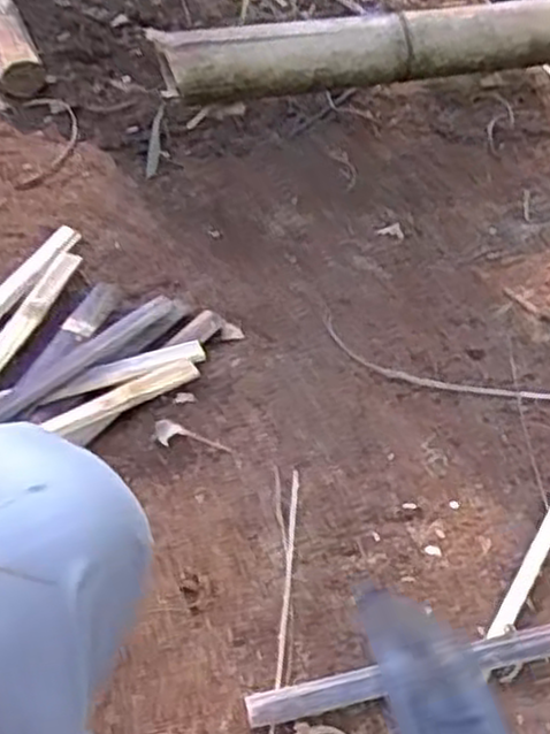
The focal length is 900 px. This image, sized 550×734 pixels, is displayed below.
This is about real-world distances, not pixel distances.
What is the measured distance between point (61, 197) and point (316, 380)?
438mm

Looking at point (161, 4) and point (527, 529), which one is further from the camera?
point (161, 4)

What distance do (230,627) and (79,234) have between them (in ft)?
1.770

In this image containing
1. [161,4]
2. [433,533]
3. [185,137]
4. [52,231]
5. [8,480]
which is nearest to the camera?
[8,480]

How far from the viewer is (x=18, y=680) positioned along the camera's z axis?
15.76 inches

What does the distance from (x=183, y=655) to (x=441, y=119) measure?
88.7cm

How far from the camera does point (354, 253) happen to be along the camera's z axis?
44.81 inches

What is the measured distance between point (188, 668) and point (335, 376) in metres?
0.371

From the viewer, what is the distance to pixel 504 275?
3.710 ft

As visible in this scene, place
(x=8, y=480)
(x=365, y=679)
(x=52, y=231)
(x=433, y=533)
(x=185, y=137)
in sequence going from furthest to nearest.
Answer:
(x=185, y=137)
(x=52, y=231)
(x=433, y=533)
(x=365, y=679)
(x=8, y=480)

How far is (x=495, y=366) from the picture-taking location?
3.370ft

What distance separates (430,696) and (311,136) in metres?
1.108

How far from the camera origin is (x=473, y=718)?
0.912 ft

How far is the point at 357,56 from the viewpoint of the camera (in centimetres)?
113.4

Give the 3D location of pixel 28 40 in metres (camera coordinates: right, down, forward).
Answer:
(-0.333, -0.441, 1.285)

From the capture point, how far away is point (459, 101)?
1.347 m

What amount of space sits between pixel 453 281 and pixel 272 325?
245mm

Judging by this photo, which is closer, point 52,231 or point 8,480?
point 8,480

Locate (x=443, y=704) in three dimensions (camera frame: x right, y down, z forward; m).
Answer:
(0.054, 0.108, 0.277)

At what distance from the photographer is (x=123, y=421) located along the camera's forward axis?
0.945m

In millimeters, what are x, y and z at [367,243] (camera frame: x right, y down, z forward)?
(120, -157, 1155)

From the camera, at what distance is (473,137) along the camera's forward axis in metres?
1.315

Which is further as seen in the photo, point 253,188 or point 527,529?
point 253,188
